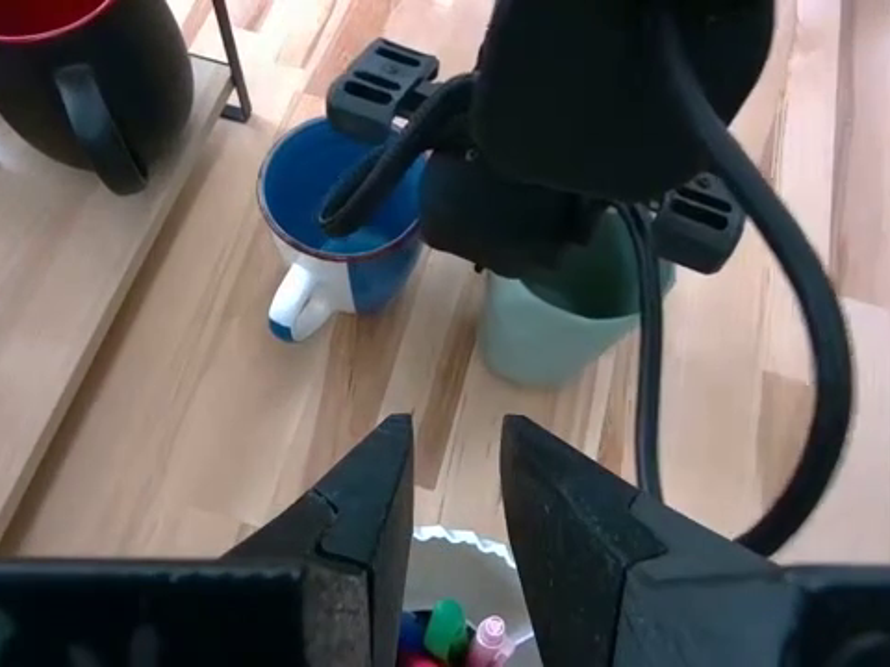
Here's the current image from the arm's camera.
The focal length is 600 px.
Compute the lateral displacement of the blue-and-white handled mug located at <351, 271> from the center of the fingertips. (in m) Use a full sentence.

The left/right displacement of the blue-and-white handled mug located at <351, 271> relative to the tool tip is 0.040 m left.

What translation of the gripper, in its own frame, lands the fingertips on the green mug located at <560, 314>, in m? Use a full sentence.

The TCP reaches the green mug located at <560, 314> after a tool-frame translation of 0.058 m right, 0.028 m down and 0.165 m forward.

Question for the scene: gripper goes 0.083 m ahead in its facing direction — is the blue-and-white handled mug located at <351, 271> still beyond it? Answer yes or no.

Yes

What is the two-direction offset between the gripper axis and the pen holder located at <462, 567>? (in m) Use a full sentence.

The sideways and vertical offset from the gripper's axis to the pen holder located at <462, 567> is 0.009 m right and 0.101 m down.

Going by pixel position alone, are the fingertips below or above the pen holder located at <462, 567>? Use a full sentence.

The fingertips appear above the pen holder located at <462, 567> in the photo.

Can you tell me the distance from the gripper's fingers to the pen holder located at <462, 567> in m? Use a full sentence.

Distance from the claw tips to the pen holder located at <462, 567> is estimated at 0.131 m.

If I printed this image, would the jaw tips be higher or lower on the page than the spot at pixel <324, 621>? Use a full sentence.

In the image, the jaw tips appear higher than the spot at pixel <324, 621>.

